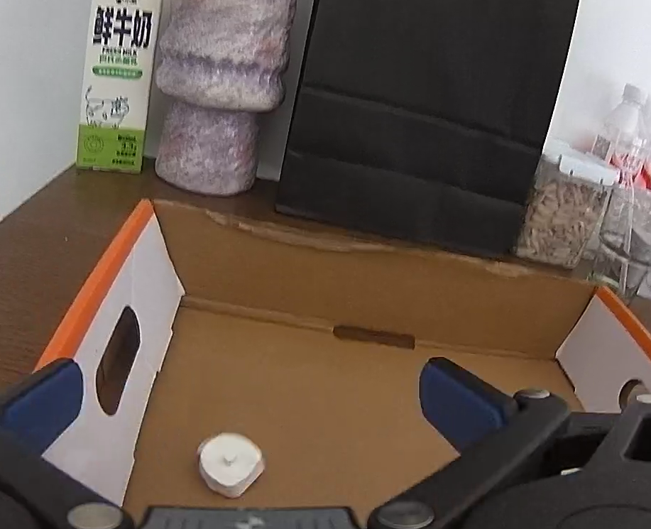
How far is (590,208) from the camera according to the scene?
0.548 m

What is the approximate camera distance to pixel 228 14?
0.439m

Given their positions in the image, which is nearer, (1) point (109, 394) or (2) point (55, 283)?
(1) point (109, 394)

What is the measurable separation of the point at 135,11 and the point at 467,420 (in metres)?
0.498

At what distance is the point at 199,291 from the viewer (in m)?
0.345

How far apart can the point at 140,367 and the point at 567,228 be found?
1.605 feet

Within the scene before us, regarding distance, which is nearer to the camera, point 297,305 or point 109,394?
point 109,394

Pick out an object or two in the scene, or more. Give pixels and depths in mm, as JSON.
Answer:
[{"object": "small white candle", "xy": [230, 464], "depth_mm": 226}, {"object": "open cardboard box", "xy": [363, 382], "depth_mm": 324}, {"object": "black paper bag", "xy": [427, 69], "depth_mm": 482}, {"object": "milk carton", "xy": [115, 62], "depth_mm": 479}]

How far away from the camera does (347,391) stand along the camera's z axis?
1.027 feet

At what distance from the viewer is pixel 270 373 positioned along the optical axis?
31.0 centimetres

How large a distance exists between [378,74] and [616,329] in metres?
0.313

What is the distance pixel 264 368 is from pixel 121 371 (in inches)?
4.00

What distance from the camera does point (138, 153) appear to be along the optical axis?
0.534m

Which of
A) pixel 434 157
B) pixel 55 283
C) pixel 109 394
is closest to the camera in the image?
pixel 109 394

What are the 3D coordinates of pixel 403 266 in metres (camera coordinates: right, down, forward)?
(0.052, 0.002, 0.348)

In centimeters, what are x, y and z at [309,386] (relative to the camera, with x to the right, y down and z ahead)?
(-0.9, 7.2, 30.8)

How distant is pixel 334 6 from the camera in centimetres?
45.5

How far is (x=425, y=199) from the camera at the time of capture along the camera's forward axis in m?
0.533
